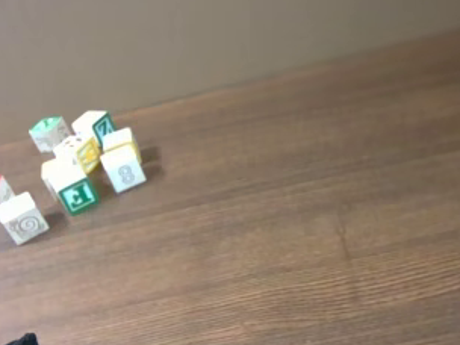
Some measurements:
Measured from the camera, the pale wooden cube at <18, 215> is 42.1 centimetres away.
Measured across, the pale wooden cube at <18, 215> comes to 3.0 centimetres.
